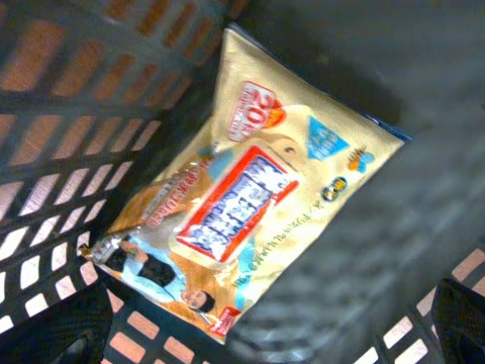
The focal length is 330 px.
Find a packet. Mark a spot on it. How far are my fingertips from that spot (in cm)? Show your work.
Where the fingertips would meet: at (271, 298), depth ≈ 9.5 cm
Packet: at (209, 233), depth ≈ 22.8 cm
Forward = object depth − fingertip depth = 22.8 − 9.5 = 13.3 cm
Right of the fingertips ≈ -4.4 cm
Down from the fingertips ≈ 0.1 cm
Distance = √(forward² + right² + down²) = √(13.3² + (-4.4)² + 0.1²) = 14.0 cm
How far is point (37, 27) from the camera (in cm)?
10.3
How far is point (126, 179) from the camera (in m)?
0.242
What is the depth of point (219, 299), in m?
0.247
